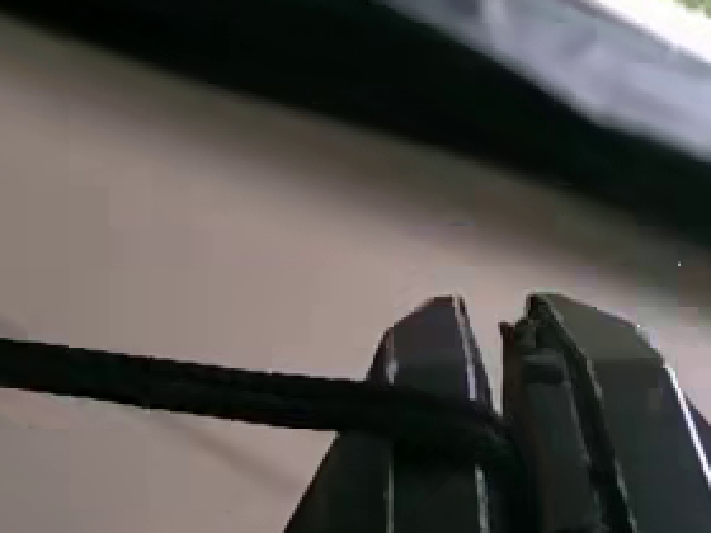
Is pixel (471, 468) out past 45 mm from the camera? True or false?
true
Is pixel (562, 204) out past 200 mm from the camera? True or false?
true
Is pixel (542, 430) out past 100 mm from the camera? True or false?
false
